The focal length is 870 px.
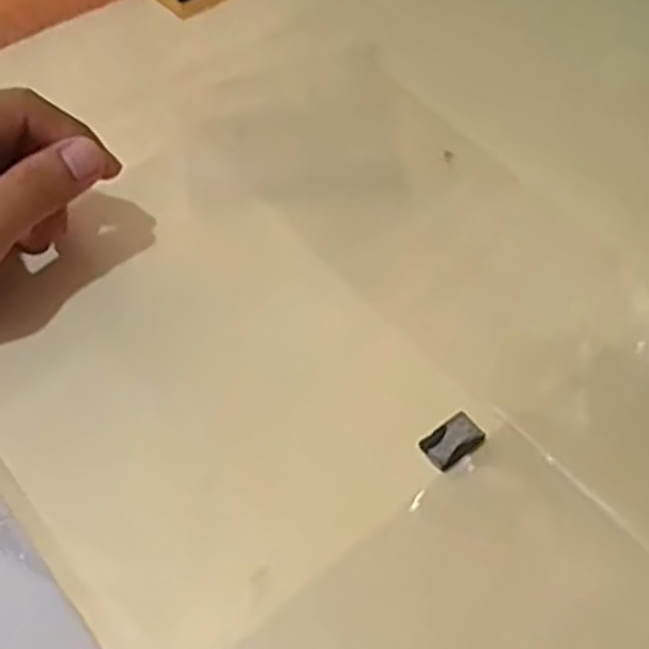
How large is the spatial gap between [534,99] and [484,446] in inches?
8.21

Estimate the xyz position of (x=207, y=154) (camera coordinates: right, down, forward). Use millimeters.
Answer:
(-55, -80, 407)

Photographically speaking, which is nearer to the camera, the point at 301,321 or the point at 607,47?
the point at 301,321

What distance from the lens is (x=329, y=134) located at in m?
0.420

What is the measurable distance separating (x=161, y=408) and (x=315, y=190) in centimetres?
13.0

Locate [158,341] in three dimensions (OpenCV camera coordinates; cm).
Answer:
(-6.6, 0.7, 34.4)

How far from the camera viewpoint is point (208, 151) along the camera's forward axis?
408 mm

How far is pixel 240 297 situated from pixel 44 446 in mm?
100

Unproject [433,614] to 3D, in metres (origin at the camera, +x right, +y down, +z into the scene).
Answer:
(0.036, 0.097, 0.293)

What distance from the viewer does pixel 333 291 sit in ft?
1.212

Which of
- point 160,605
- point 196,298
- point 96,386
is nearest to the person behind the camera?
point 160,605

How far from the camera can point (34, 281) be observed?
35.6 centimetres

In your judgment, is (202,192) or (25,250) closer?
(25,250)

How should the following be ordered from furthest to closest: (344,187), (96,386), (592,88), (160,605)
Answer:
1. (592,88)
2. (344,187)
3. (96,386)
4. (160,605)

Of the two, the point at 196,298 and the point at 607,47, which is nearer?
the point at 196,298

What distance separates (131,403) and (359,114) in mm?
191

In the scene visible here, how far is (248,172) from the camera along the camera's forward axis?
40.2 centimetres

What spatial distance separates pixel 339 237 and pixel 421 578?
154mm

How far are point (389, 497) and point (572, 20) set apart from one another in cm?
31.0

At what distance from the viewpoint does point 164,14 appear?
0.468 metres

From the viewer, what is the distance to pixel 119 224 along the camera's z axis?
1.241 ft

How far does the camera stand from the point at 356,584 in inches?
11.64

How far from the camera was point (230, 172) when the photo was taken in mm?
401
